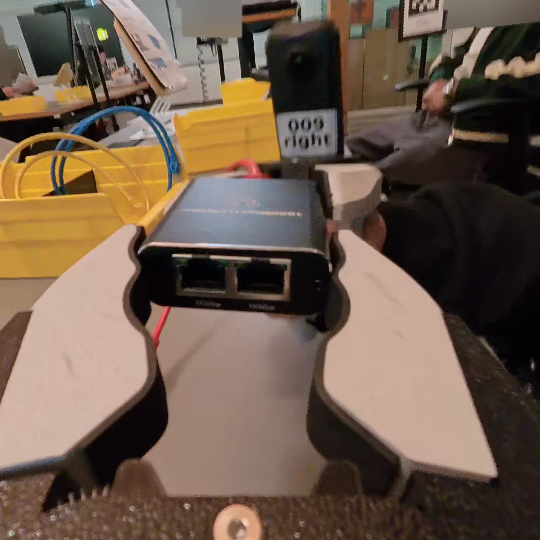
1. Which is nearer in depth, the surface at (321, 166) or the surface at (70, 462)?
surface at (70, 462)
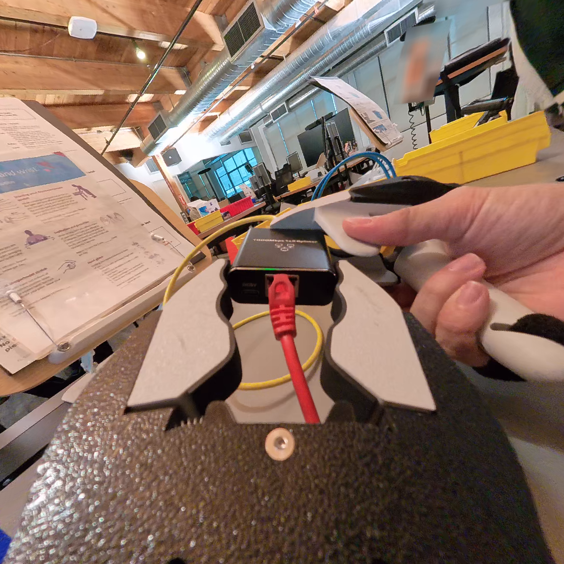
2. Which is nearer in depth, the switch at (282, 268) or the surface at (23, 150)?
switch at (282, 268)
